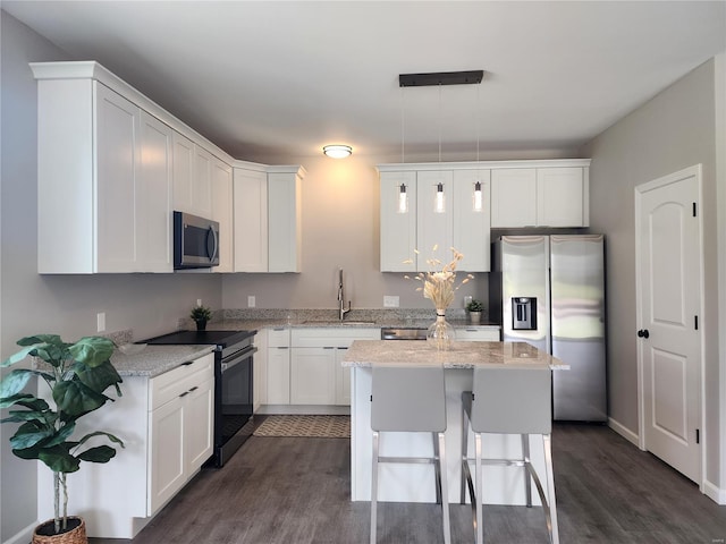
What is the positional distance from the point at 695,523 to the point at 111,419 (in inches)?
130

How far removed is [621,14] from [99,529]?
3898 millimetres

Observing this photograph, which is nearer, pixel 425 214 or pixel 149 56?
pixel 149 56

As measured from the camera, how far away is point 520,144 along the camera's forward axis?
4395 millimetres

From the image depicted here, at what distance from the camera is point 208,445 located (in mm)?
2928

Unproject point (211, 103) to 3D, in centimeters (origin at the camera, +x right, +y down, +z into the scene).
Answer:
(-122, -135, 332)

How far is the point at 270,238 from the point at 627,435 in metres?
3.84

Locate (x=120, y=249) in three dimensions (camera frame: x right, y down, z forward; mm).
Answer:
(-1409, -129, 2404)

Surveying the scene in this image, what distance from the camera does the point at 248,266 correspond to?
4270 millimetres

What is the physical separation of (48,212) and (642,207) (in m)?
4.12

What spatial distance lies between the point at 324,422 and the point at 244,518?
5.28 feet

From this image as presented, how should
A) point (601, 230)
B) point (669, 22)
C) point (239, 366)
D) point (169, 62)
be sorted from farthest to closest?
point (601, 230) → point (239, 366) → point (169, 62) → point (669, 22)

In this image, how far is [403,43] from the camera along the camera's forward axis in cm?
244

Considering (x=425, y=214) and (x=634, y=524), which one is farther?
(x=425, y=214)

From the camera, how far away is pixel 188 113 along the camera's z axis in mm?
3549

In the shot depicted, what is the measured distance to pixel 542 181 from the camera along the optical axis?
4340 mm

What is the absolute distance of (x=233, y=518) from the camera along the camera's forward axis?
95.5 inches

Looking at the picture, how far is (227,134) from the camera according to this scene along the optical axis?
4074 mm

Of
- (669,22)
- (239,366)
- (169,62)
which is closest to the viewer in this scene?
(669,22)

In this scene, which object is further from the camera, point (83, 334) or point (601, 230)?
point (601, 230)

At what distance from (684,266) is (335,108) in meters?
2.84

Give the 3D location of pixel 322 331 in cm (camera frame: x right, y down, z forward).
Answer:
(-40, 59, 412)

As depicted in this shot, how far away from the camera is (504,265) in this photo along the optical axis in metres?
3.98
